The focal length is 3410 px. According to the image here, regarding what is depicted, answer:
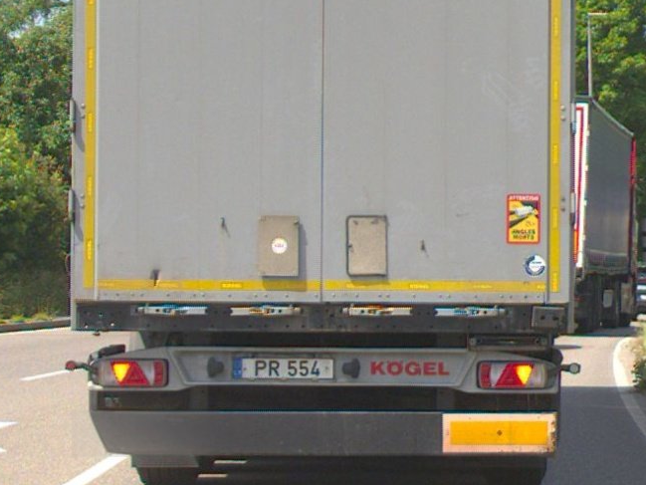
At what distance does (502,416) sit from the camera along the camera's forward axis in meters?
17.2

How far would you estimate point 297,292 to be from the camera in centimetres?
1687

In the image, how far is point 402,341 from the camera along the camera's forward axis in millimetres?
20358

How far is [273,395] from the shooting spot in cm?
1793

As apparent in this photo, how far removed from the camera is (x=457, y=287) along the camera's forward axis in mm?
16898

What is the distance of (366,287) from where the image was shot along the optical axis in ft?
55.5

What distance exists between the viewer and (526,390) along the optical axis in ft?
55.8

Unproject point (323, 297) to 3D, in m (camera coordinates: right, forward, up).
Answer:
(0.00, 16.95, -0.27)

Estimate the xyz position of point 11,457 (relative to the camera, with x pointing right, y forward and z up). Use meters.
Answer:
(-2.06, 22.61, -1.41)

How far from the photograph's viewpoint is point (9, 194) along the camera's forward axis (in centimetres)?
5745

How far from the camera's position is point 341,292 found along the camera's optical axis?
1685 centimetres
